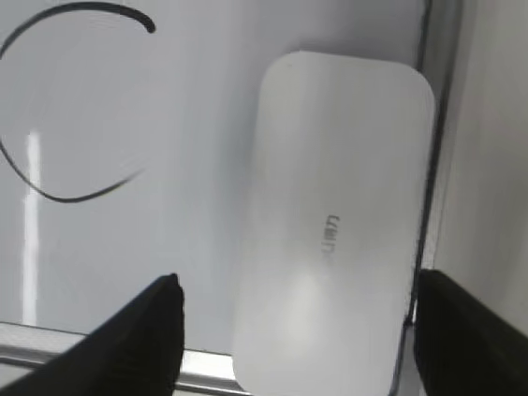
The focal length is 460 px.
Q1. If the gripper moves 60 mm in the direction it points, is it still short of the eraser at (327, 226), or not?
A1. no

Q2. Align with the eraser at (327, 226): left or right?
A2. Confirmed: right.

